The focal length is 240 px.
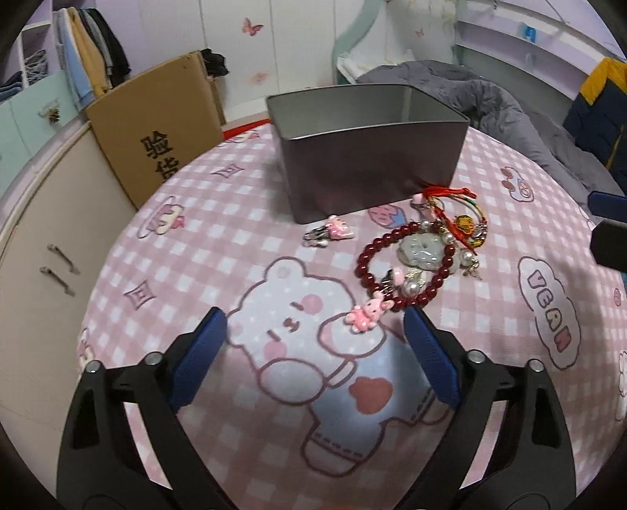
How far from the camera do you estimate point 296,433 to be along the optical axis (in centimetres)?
9.0

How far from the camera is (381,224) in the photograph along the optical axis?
0.168m

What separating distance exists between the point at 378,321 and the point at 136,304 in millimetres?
164

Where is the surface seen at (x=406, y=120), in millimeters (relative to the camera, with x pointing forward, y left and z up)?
(218, -95, 129)

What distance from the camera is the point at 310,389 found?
104 mm

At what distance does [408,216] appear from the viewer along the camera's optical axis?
0.563ft

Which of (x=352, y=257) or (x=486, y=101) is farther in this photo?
(x=486, y=101)

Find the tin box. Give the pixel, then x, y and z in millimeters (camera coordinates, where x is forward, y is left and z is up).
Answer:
[368,157], at (143, -33, 53)

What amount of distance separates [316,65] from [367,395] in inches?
65.34

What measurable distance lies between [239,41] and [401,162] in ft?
4.760

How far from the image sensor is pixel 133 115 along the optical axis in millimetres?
547

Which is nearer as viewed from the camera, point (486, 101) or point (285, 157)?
point (285, 157)

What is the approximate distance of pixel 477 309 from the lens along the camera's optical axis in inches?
4.76

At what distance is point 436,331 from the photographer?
0.081 metres

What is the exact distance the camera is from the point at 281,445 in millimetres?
85

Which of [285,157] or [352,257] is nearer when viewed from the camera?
[285,157]

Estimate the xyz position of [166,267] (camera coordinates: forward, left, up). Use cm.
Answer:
(15.6, 11.1, -1.8)

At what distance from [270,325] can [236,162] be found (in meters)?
0.175
